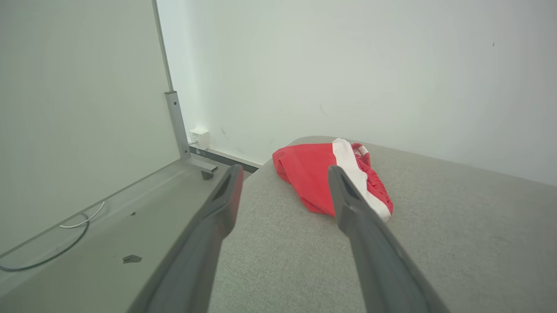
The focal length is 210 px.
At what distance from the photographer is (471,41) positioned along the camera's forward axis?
1.554ft

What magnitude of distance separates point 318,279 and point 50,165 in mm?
800

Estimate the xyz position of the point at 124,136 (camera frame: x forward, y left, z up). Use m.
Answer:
(0.734, 0.550, 0.106)

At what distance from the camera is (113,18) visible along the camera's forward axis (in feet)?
2.048

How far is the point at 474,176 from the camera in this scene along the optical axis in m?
0.371

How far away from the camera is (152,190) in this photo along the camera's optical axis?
2.981 feet

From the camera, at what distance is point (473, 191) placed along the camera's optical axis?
1.085 ft

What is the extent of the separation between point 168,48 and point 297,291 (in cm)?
97.5

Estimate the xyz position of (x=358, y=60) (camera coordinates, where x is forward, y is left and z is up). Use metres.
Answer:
(0.607, -0.233, 0.309)

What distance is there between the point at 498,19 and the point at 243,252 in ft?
2.365

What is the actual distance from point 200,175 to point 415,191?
902 mm

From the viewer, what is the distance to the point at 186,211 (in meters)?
0.791

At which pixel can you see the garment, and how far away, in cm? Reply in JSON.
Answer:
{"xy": [311, 173], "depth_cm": 33.4}

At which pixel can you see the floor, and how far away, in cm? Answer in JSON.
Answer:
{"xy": [108, 225], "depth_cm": 71.4}

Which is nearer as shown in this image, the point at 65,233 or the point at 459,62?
the point at 459,62

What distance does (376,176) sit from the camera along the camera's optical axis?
0.326 metres

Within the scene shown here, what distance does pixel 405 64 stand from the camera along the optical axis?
0.557m

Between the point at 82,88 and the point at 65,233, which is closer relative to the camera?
the point at 82,88

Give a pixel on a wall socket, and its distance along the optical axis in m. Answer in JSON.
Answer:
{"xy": [199, 138], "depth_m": 1.026}

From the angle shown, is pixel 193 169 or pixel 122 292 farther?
pixel 193 169
